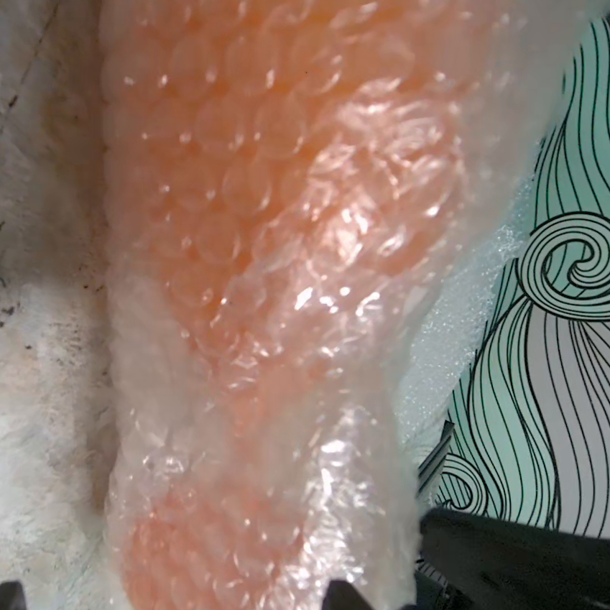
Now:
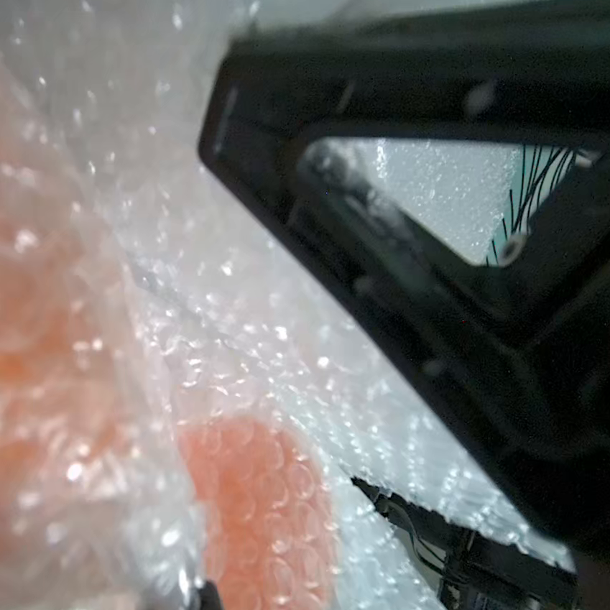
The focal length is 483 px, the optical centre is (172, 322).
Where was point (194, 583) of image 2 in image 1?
moved
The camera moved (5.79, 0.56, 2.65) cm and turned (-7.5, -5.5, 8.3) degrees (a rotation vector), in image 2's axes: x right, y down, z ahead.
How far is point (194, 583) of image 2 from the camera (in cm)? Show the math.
Match in image 1: it moved, so can't triangulate
Depth ≈ 9.0 cm
